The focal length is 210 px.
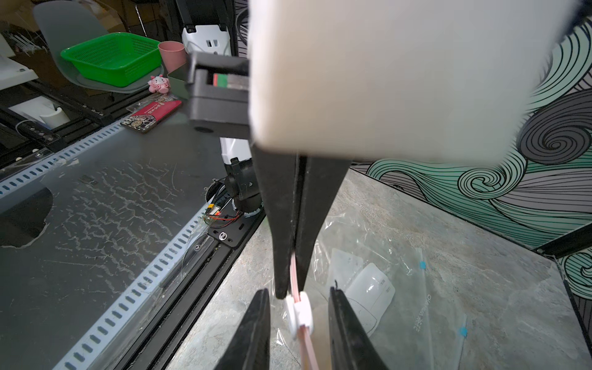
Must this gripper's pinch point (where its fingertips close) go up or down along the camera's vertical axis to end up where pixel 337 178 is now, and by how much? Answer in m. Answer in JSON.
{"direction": "up", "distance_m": 0.053}

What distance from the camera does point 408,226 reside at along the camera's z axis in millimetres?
539

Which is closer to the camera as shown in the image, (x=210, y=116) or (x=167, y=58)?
(x=210, y=116)

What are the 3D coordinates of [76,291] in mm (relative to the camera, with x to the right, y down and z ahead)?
(-375, 168, 345)

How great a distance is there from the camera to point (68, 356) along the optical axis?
29.7 centimetres

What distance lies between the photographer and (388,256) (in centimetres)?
47.7

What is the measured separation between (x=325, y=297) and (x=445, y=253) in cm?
32.6

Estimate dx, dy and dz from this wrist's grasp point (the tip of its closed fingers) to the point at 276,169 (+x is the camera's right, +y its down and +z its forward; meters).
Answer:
(-0.011, -0.056, -0.006)

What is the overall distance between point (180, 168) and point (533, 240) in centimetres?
100.5

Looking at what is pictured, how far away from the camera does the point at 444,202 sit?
644mm

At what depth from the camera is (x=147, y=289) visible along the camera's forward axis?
1.187 feet

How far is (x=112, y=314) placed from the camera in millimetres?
334

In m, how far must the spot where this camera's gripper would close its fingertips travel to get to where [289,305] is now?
0.007

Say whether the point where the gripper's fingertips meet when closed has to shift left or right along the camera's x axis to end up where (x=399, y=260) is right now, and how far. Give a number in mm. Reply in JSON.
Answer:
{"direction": "right", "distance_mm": 223}

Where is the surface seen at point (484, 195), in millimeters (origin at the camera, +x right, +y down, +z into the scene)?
(508, 31, 576)

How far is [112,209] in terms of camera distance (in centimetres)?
44.1

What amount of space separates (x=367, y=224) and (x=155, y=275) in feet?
1.50

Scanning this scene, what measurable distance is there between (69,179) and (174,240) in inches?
11.69

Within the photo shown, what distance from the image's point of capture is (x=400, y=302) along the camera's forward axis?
418 mm

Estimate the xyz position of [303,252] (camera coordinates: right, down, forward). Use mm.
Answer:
(1, 31, 102)

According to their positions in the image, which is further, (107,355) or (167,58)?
(167,58)

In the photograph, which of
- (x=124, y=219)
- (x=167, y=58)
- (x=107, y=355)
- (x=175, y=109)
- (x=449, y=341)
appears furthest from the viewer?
(x=167, y=58)

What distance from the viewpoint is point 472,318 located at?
16.72 inches

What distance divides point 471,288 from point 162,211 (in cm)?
70.2

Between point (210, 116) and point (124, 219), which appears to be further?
point (124, 219)

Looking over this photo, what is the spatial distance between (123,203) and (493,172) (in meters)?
0.88

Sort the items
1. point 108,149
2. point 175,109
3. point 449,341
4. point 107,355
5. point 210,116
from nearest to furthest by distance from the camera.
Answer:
point 210,116 → point 107,355 → point 449,341 → point 108,149 → point 175,109
